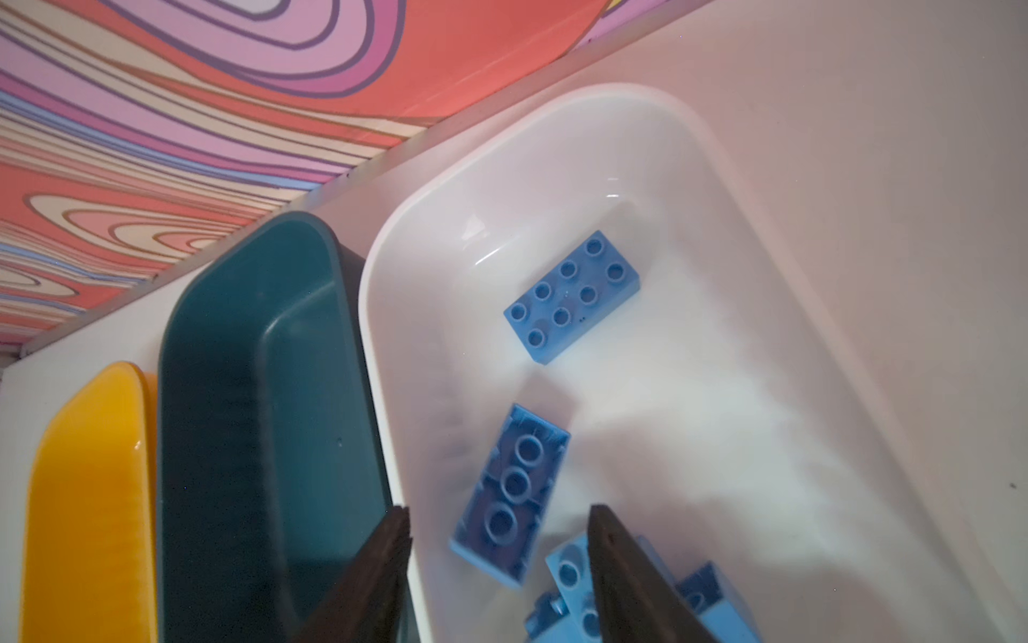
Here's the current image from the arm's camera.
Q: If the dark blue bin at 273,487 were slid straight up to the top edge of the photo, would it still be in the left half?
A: yes
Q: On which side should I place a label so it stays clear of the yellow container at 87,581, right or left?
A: right
